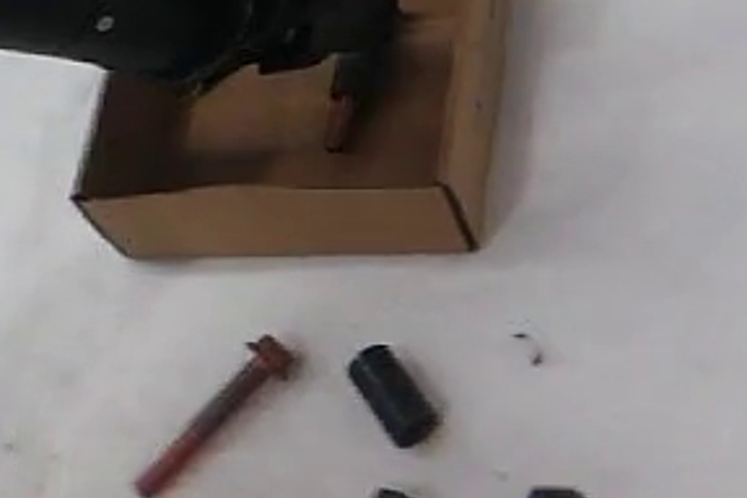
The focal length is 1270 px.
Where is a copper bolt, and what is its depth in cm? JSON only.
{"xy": [273, 361], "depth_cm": 46.8}
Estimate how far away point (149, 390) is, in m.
0.498
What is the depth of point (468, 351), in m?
0.455
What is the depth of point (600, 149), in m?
0.476
